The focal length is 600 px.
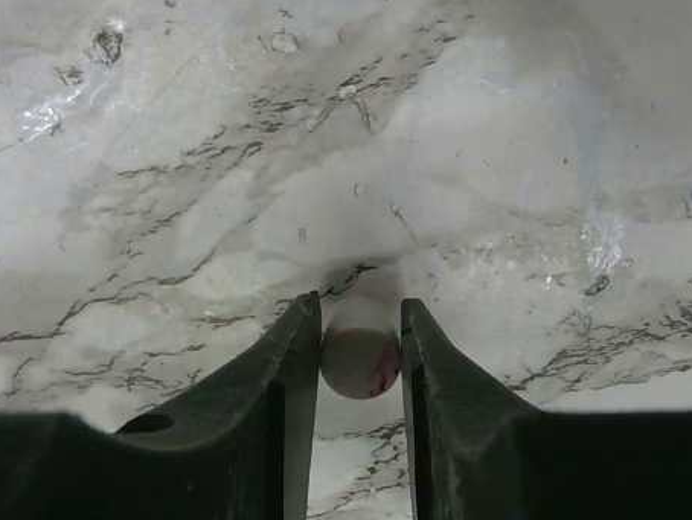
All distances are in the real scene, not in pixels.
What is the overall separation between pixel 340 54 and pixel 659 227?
9.4cm

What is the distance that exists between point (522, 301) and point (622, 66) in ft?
0.21

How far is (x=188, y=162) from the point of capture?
0.15m

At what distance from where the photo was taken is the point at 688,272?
0.16 m

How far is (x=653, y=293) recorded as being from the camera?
15.9cm

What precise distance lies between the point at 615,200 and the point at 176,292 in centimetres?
11.8

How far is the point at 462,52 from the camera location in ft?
0.46

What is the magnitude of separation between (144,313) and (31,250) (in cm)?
3.3

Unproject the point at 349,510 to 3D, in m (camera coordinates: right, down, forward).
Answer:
(0.001, 0.076, 0.185)

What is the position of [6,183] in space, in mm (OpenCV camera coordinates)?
(-86, -19, 155)

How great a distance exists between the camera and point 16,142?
0.498 feet

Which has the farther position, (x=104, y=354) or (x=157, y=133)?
(x=104, y=354)

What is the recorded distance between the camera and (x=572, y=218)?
0.15 meters

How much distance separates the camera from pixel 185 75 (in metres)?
0.14

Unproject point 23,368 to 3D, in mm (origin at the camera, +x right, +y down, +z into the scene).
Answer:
(-89, 30, 172)

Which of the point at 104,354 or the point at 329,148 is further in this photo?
the point at 104,354

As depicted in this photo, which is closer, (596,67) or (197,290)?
(596,67)

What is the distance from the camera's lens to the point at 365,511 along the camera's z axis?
0.18 m

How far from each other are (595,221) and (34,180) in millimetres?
144

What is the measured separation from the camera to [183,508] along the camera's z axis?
0.177 feet

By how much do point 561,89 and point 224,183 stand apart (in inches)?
3.44
